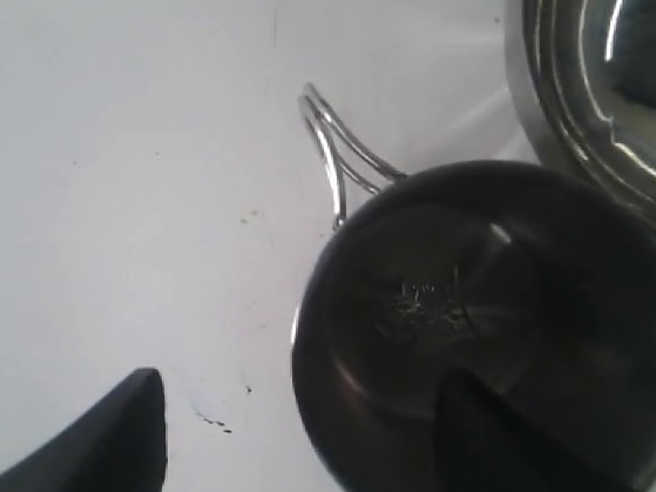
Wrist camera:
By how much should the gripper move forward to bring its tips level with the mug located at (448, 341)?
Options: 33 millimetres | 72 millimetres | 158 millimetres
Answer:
72 millimetres
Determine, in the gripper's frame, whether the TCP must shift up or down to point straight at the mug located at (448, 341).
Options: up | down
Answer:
down
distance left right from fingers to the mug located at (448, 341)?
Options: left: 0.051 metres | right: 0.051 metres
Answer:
right: 0.051 metres
